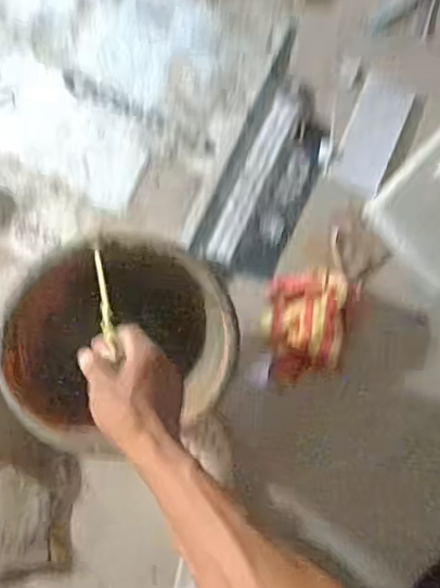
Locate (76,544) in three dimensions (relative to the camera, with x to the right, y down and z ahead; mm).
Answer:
(-242, 417, 1040)

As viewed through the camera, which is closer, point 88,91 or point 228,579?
point 228,579

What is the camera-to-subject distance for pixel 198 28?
107.5 centimetres

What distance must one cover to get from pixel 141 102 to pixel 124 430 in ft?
2.362

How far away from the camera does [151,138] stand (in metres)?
1.062

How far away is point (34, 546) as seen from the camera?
98.5cm

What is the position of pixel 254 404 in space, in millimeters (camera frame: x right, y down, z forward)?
(56, 191, 1095)

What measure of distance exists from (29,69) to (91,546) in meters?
0.795

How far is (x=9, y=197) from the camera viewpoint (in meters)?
1.015

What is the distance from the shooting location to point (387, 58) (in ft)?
3.711

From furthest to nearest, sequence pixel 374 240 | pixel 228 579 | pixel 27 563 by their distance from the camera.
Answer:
pixel 374 240 > pixel 27 563 > pixel 228 579

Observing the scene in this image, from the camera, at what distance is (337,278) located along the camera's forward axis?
1031mm

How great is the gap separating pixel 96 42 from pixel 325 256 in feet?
1.716

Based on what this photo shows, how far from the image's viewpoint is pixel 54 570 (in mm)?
1011

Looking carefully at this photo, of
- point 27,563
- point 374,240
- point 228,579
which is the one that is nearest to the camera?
point 228,579

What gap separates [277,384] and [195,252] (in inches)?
10.43

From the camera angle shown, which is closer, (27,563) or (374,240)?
(27,563)

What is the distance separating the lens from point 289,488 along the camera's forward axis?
3.455ft

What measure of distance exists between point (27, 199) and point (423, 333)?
2.467ft

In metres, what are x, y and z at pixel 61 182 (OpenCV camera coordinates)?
(-0.264, -0.183, 1.029)

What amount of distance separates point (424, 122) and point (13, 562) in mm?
996

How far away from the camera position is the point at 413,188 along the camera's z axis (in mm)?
1047

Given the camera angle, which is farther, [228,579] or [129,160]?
[129,160]
